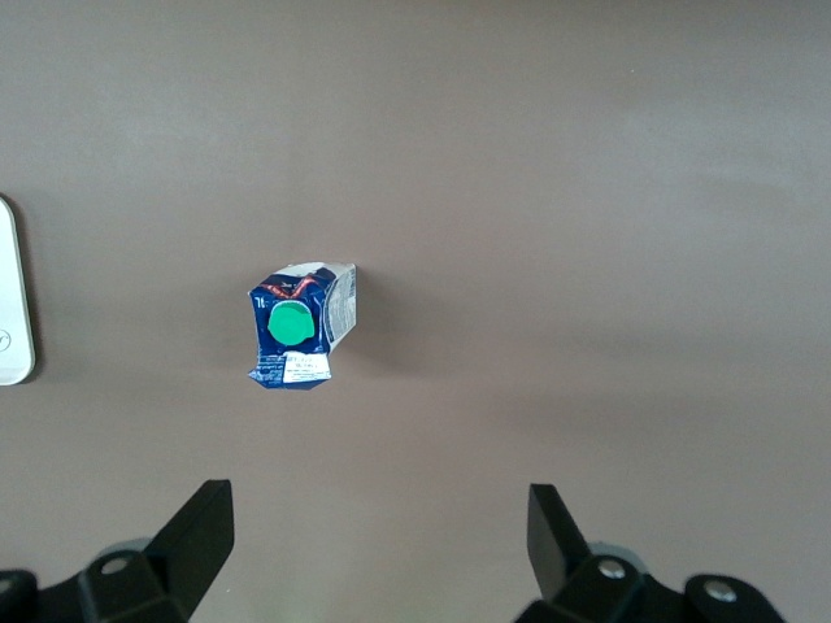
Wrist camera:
Prompt: Compared to 6 cm, is the green cap wider?
Response: No.

Prompt: Depth of the green cap from the viewer? Give it in centimeters. No need to be exact.
Response: About 37 cm.

